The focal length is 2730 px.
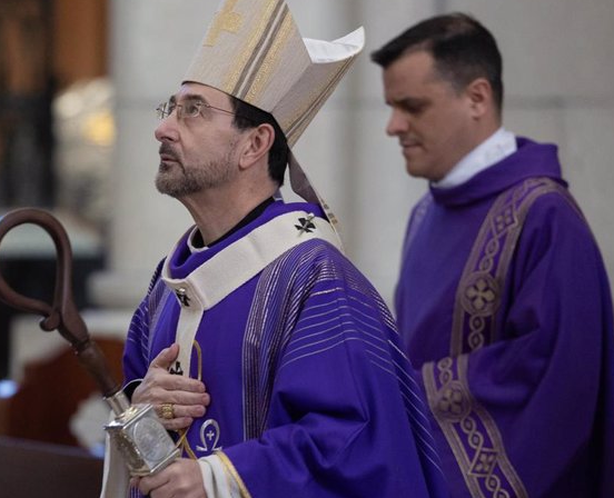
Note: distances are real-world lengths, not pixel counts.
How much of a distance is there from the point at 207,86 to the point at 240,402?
688 mm

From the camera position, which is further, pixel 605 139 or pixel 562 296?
pixel 605 139

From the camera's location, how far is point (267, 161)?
222 inches

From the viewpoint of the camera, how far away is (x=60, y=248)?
16.5ft

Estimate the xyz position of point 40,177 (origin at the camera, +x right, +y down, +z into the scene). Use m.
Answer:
(-2.00, -0.54, 20.54)

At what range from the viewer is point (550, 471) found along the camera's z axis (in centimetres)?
671

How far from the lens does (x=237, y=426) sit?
5.23 m

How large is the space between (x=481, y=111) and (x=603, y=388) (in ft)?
3.07

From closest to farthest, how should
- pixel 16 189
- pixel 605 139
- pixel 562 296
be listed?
pixel 562 296 → pixel 605 139 → pixel 16 189

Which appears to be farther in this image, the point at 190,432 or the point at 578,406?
the point at 578,406

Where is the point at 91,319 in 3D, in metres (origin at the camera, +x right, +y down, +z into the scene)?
(-0.90, 0.30, 11.45)

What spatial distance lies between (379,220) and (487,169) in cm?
369

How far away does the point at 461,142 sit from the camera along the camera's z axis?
296 inches

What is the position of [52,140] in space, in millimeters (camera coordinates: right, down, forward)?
(-1859, -793, 19967)

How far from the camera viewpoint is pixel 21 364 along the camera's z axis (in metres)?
13.0

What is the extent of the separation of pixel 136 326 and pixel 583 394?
128 cm

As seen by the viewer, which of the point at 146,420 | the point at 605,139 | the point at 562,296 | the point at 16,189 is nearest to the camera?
the point at 146,420

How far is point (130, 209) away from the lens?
37.9 feet

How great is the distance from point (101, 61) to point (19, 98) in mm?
3895

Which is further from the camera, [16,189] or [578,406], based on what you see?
[16,189]

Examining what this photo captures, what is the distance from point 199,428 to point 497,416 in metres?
1.66

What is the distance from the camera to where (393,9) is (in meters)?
10.9

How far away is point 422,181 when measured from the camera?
11.1 meters
